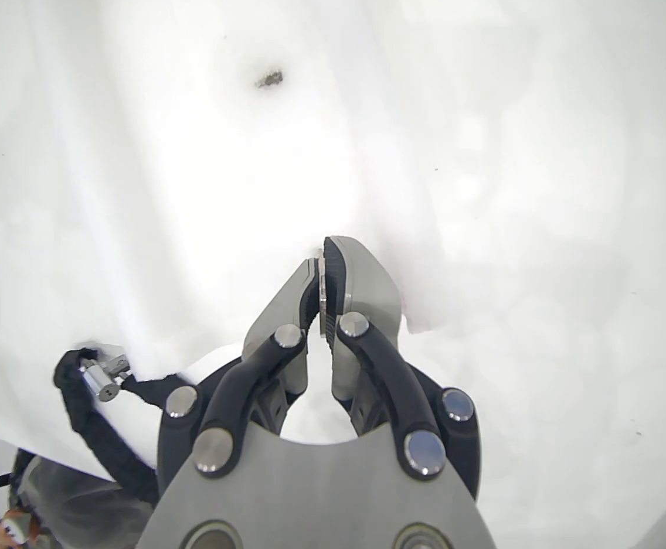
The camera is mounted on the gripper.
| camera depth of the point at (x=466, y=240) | 183 millimeters |
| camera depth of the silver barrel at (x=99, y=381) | 242 millimeters |
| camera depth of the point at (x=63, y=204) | 221 millimeters |
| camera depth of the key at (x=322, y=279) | 114 millimeters |
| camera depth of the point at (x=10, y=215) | 235 millimeters |
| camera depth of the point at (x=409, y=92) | 147 millimeters |
